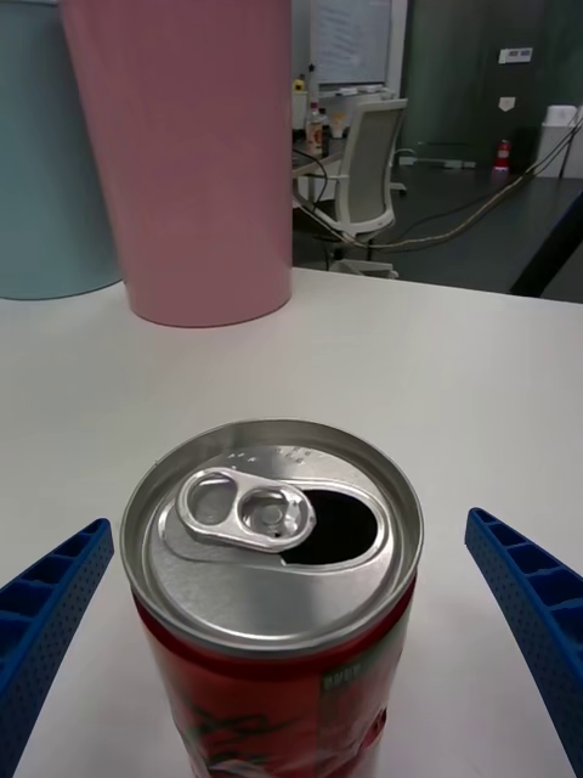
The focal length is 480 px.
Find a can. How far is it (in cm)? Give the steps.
Pixel: (276, 585)
Opposite edges: (134, 599), (412, 599)
Apparent size = 412 − 134 = 278 px
Real size ≈ 4.4 cm
Depth = focal length × real size / apparent size = 480 × 4.4 / 278 = 7.6 cm
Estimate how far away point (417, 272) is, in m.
2.98
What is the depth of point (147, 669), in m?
0.16
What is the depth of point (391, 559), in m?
0.08
